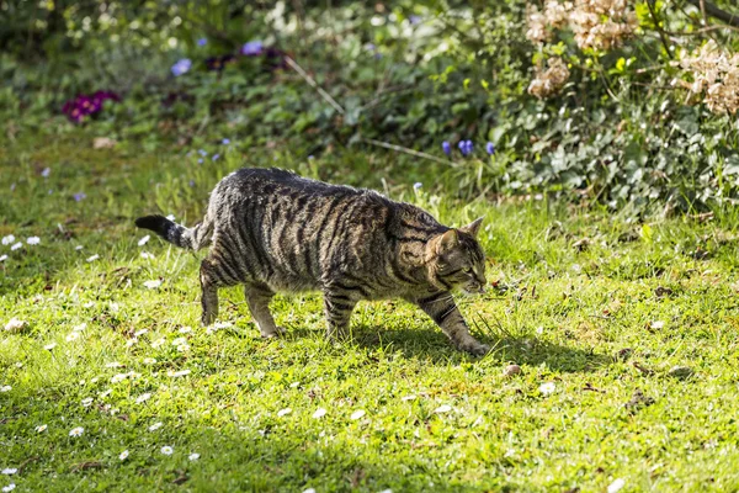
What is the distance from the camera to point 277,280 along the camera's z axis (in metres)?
9.80

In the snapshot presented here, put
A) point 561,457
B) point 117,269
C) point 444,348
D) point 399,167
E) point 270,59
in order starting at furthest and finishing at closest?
point 270,59 → point 399,167 → point 117,269 → point 444,348 → point 561,457

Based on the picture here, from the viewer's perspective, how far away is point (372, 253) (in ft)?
30.1

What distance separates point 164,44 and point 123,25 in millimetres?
915

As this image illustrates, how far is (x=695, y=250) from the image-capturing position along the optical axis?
1076 centimetres

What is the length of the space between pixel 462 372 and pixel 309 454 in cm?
140

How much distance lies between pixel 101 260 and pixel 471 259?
4030 mm

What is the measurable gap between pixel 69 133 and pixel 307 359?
9.07 m

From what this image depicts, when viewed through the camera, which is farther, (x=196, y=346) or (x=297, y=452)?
(x=196, y=346)

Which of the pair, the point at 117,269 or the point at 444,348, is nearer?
the point at 444,348

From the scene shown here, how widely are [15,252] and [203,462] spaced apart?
18.2ft

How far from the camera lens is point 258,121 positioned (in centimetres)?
1666

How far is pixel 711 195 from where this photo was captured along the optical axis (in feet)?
36.8

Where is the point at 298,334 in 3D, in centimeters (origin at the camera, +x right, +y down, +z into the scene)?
(-39, 48, 988)

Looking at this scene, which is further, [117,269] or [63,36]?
[63,36]

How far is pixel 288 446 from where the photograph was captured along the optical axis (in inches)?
302

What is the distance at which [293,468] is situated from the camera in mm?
7289

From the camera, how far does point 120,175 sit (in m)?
15.7

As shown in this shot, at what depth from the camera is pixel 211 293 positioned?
10141 mm

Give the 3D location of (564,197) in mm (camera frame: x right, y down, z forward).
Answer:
(1343, -335, 12406)

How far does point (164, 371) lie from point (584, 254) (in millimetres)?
3129

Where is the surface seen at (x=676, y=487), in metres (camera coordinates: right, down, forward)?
(1.13, 0.89, 6.65)

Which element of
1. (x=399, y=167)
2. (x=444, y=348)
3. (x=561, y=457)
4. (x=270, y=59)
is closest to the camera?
(x=561, y=457)
